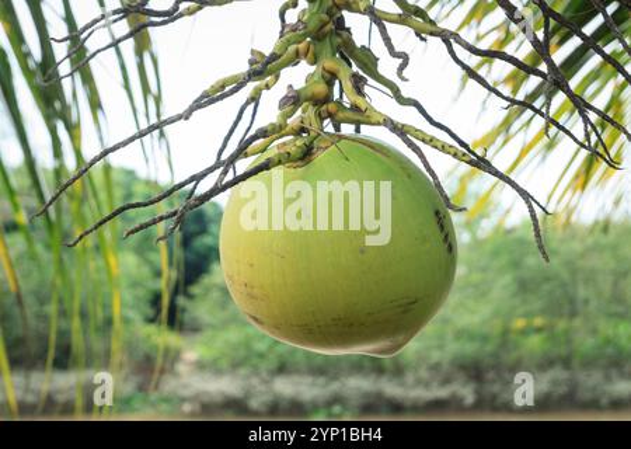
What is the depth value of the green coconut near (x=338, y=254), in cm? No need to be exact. Looks like 110 centimeters.
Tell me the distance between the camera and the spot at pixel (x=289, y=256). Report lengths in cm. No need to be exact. Approximately 110 centimeters.
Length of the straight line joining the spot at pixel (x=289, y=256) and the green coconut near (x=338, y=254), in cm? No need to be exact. Roughly 4 centimeters in a straight line.
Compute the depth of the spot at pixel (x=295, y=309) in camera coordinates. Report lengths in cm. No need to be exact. That's 112 centimeters.
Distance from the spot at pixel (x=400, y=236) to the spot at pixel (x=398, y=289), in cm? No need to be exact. approx 4 centimeters
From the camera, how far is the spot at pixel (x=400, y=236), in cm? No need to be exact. That's 111 centimeters.
